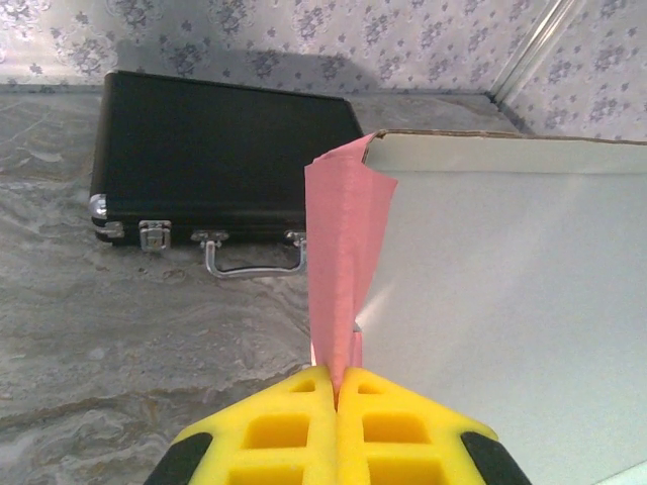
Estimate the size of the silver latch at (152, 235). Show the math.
Physical size ~ 2.5 cm
Edges: (141, 235), (170, 235)
Size in pixels = 170 - 141 = 29 px
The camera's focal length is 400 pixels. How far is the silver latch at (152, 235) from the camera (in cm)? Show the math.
Distance from the camera = focal length * physical size / size in pixels = 400 * 2.5 / 29 = 34.5 cm
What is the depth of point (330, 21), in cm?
58.1
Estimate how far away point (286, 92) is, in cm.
50.1
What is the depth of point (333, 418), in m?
0.07
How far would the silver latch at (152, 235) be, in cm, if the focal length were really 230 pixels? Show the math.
Distance from the camera = focal length * physical size / size in pixels = 230 * 2.5 / 29 = 19.8 cm
